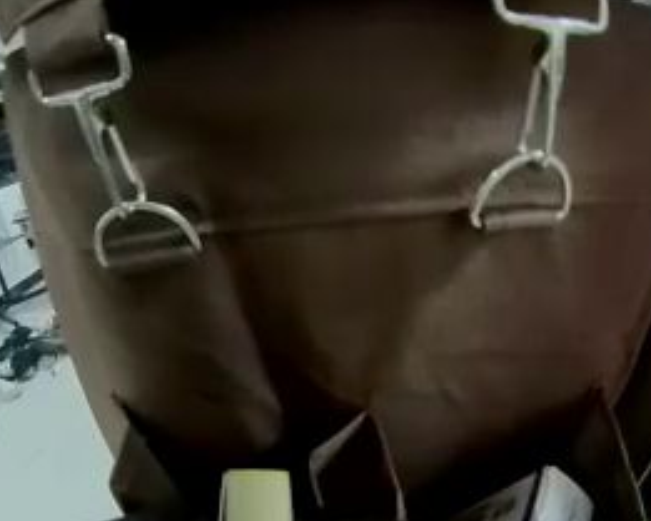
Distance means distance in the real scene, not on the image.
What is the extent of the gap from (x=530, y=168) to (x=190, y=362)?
0.128 metres

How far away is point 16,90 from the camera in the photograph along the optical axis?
97 millimetres

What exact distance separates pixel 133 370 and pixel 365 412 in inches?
3.86

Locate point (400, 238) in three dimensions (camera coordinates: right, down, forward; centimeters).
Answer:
(2.3, -0.7, 11.6)

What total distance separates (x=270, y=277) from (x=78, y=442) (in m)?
1.683

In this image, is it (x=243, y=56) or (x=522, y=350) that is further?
(x=522, y=350)

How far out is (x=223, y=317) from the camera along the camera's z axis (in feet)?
0.411

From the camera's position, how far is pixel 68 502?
96.7 centimetres

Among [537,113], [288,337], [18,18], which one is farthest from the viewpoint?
[288,337]

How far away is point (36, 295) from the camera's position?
8.472ft

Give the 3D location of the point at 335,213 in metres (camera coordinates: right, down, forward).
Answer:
(0.003, -0.014, 0.111)

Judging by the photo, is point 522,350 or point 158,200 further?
point 522,350

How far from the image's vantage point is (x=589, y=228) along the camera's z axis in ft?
0.396

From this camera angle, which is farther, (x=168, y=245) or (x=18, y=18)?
(x=168, y=245)

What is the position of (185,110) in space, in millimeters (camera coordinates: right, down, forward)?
(-36, -41, 95)

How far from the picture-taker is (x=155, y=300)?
0.390 feet

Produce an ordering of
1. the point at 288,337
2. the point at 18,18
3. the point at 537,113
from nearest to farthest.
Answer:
the point at 18,18 < the point at 537,113 < the point at 288,337

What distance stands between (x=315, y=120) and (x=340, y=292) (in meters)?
0.054

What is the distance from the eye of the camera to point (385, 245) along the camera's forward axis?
0.117 m

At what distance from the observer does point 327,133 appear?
0.336ft

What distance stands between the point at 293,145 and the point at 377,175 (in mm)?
25

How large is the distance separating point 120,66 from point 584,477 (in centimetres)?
22.2

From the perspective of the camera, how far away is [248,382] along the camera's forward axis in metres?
0.141
